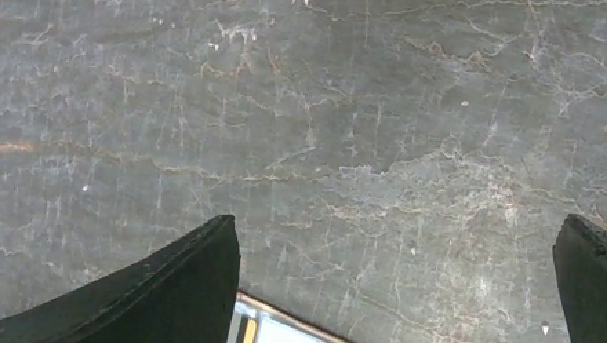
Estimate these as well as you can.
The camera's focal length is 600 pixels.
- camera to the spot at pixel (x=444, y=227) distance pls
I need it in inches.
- 10.9 inches
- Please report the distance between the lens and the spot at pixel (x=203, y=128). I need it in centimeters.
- 38.8 centimeters
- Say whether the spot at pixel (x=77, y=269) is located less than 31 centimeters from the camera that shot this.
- no
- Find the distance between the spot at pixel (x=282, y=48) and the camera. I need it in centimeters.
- 35.4 centimeters
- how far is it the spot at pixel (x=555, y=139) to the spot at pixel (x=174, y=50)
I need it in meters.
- 0.263 meters
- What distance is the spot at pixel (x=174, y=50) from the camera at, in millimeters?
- 413 millimeters
